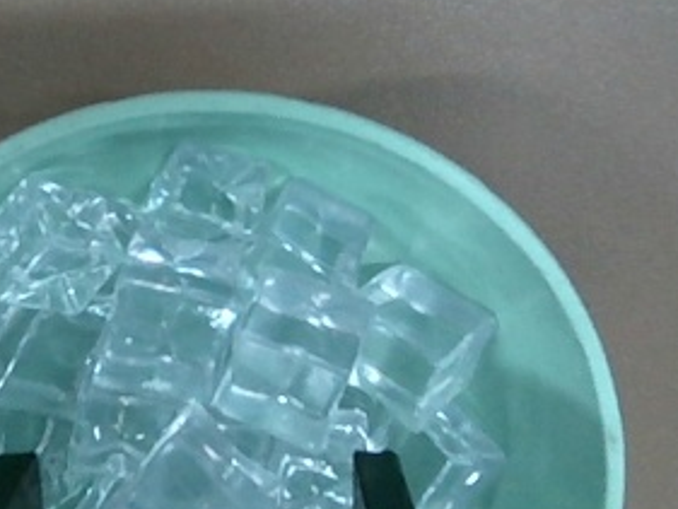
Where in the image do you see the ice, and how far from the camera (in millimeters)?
(215, 408), 184 millimeters

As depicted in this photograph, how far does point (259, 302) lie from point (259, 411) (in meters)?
0.022

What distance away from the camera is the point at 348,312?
183 mm

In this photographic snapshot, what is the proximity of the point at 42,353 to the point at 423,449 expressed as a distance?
0.250 ft

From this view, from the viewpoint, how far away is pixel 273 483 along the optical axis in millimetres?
188

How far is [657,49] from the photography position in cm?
19.6

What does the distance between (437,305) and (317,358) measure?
1.00 inches

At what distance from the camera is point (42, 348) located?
17.7cm

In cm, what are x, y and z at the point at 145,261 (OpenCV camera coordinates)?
(-3.7, 0.1, 17.5)

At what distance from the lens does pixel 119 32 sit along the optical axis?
18.6cm

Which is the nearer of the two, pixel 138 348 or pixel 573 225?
pixel 138 348

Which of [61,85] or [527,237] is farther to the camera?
[61,85]

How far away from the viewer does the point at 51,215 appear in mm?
168

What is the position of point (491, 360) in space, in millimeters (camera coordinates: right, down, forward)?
(28, 19, 180)

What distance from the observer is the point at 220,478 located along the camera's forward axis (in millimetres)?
186

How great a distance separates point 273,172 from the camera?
0.179 meters

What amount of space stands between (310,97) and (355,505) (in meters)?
0.081

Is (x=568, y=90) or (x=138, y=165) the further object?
(x=568, y=90)
